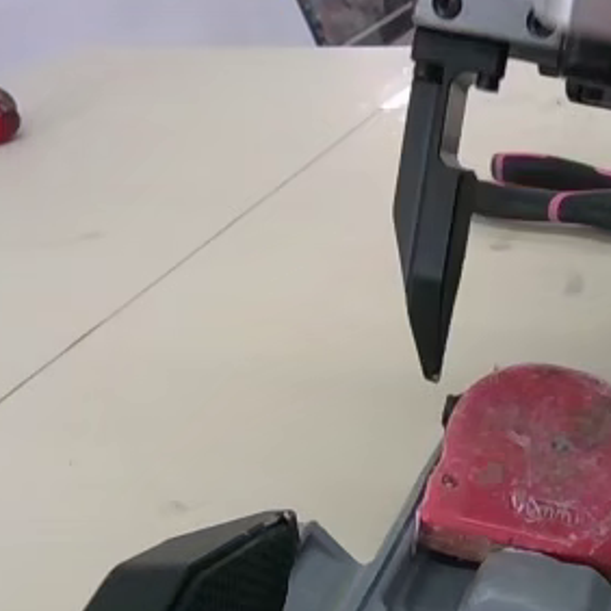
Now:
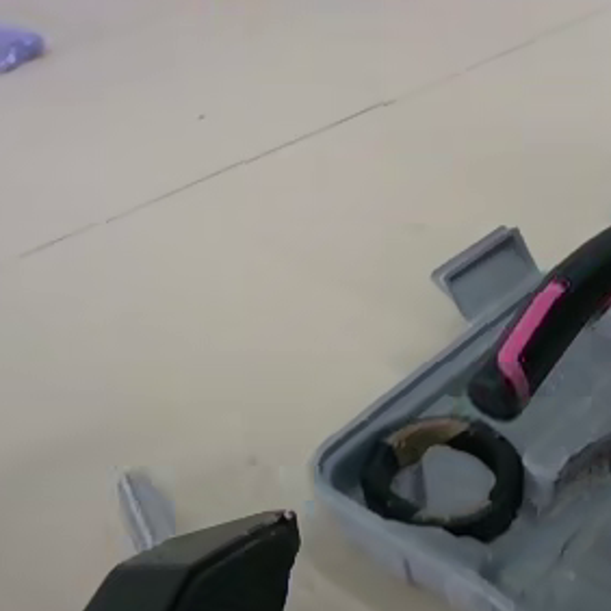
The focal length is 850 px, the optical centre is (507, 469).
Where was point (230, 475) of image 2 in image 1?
out of view
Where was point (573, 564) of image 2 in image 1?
out of view
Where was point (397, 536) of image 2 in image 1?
out of view
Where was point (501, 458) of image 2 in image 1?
out of view
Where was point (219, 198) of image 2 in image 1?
out of view
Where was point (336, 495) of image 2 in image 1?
out of view
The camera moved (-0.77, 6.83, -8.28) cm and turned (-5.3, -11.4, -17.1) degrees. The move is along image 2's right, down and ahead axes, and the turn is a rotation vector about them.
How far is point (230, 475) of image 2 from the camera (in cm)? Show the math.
Match in image 1: out of view, so can't triangulate
Estimated depth: about 24.8 cm
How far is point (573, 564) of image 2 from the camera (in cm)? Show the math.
Match in image 1: out of view, so can't triangulate
Estimated depth: about 21.7 cm
